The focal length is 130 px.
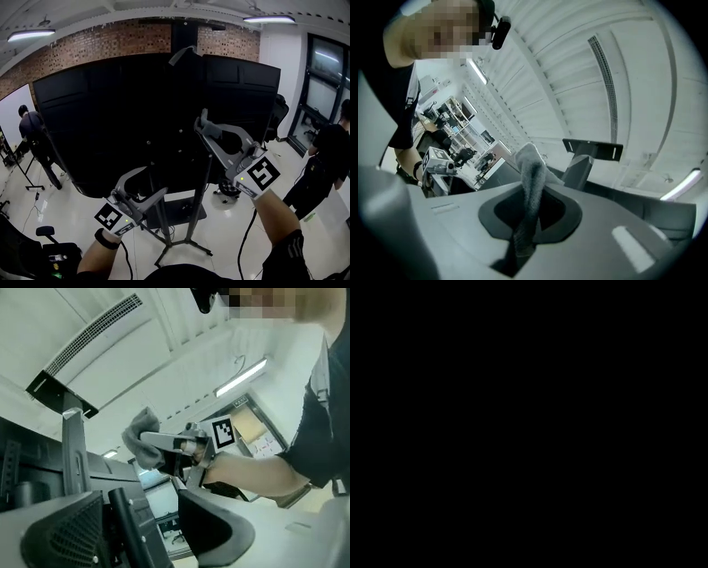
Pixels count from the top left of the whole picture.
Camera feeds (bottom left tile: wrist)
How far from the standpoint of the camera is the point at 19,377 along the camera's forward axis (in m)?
0.789

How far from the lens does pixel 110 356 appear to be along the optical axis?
3.422ft

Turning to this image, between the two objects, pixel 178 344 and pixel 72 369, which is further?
pixel 178 344

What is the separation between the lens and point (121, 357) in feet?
3.636

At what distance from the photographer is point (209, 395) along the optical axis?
3.192m

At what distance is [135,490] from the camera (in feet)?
2.022

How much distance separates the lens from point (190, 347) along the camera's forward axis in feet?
5.419

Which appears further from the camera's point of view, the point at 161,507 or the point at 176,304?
the point at 161,507

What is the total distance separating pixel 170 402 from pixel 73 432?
8.153 feet

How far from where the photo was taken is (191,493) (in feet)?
0.281

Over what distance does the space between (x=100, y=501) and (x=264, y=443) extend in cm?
360.8

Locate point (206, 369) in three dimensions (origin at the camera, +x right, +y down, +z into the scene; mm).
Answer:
(589, -1046, 2364)

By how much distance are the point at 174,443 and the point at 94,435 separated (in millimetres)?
2583

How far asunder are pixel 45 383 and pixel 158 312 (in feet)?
4.735

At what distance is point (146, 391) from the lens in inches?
82.77

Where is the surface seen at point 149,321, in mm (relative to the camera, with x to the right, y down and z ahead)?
(-177, -920, 974)

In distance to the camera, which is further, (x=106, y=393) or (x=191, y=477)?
(x=106, y=393)

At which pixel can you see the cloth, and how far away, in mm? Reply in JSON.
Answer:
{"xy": [140, 434], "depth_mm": 239}
